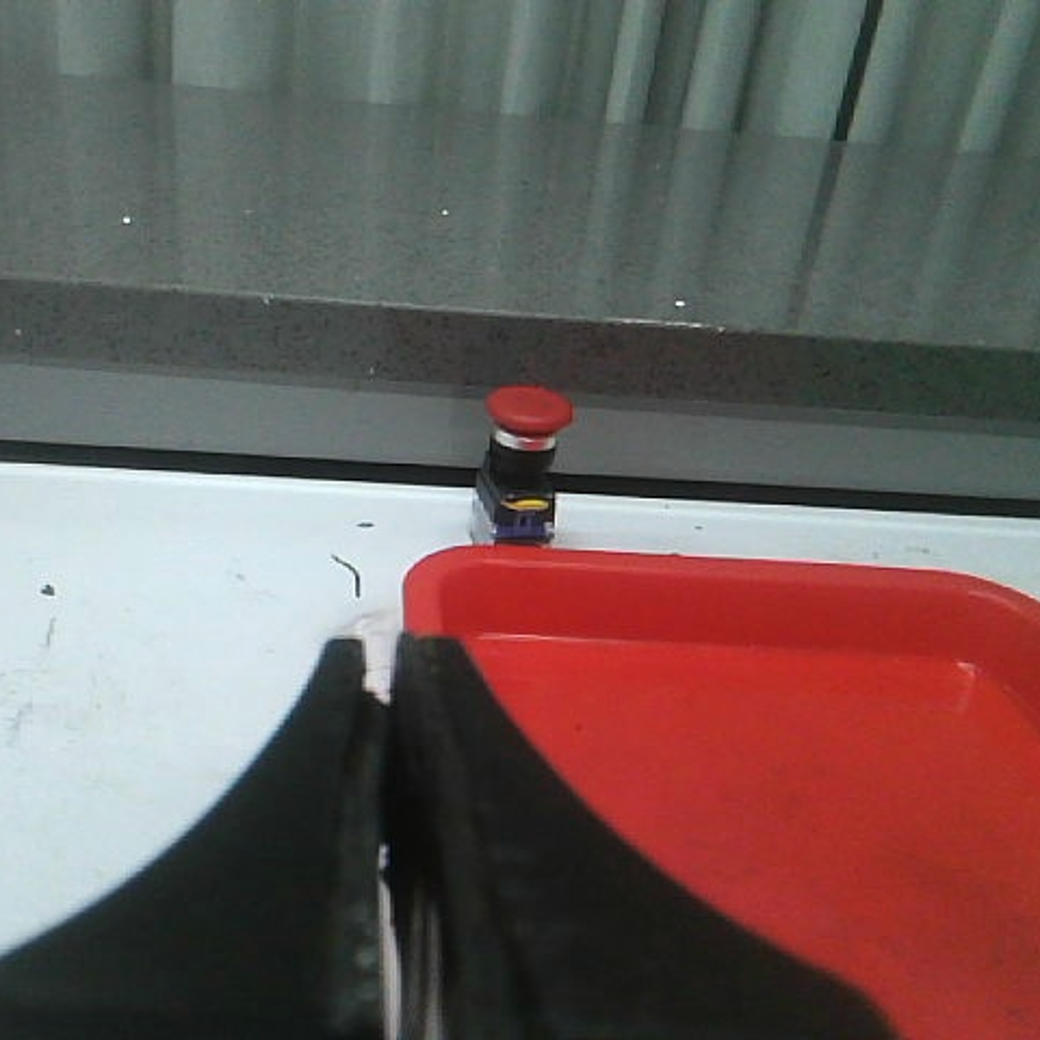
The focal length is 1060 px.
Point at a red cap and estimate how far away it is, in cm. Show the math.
Location: (523, 410)
Edges: (488, 411), (573, 411)
Size in pixels = 573 - 488 = 85 px
Actual size ~ 3.6 cm
Depth = focal length * actual size / size in pixels = 1060 * 3.6 / 85 = 44.9 cm
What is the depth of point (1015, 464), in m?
0.564
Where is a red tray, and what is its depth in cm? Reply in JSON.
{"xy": [841, 748], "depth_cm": 38.6}
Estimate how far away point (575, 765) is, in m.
0.365
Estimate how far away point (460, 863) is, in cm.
7.7
